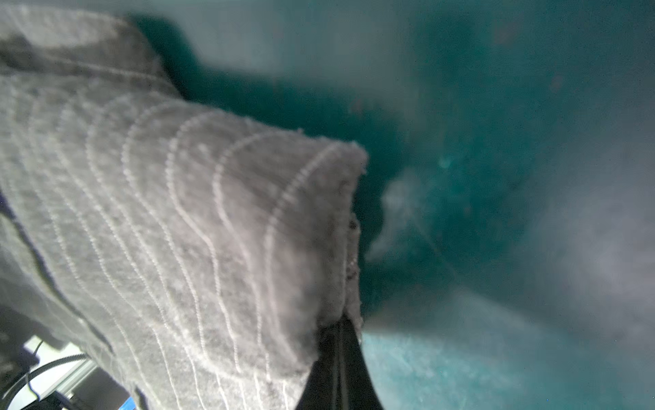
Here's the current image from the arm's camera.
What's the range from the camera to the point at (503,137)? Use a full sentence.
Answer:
Looking through the camera, the point at (503,137) is about 4.8 cm away.
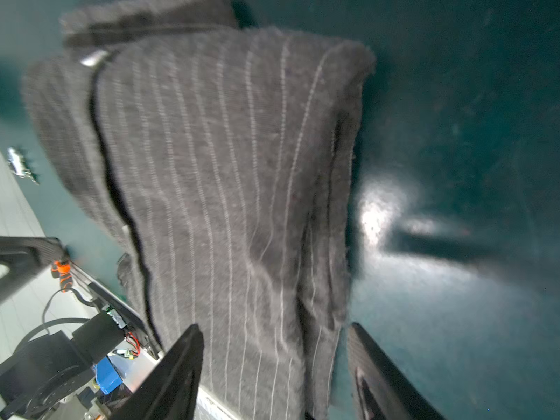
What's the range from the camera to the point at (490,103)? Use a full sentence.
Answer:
Looking through the camera, the point at (490,103) is about 7.8 cm away.
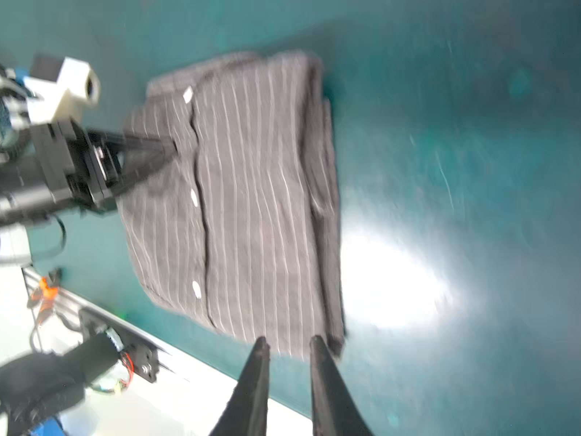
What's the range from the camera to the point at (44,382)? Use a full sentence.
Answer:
Looking through the camera, the point at (44,382) is about 31.1 cm away.
